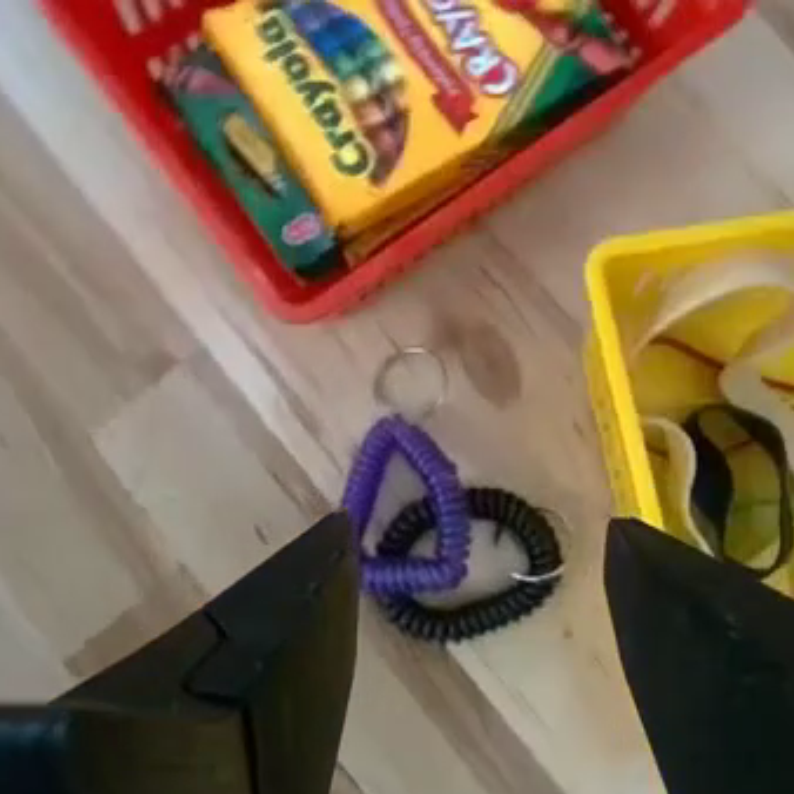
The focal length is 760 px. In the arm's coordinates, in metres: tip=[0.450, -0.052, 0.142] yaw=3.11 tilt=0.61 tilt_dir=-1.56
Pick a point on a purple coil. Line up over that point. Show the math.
Purple coil: at (393, 576)
Going straight down, the gripper lands at: (473, 596)
Error right in the picture: about -0.022 m
Error up in the picture: about 0.005 m
Picture right, in the arm's axes = (cos(yaw), sin(yaw)) = (cos(3.11), sin(3.11)) = (-1.000, 0.032)
Picture up, in the arm's axes = (-sin(yaw), cos(yaw)) = (-0.032, -1.000)
Move = error right * picture right + error up * picture up = -0.022 * (-1.000, 0.032) + 0.005 * (-0.032, -1.000) = (0.022, -0.006) m
Goal = tip + move = (0.450, -0.052) + (0.022, -0.006) = (0.472, -0.058) m
Distance to move = sqrt(0.022^2 + (-0.006)^2) = 0.023 m
Lined up already (within 0.02 m)? 0.023 >= 0.02, so no
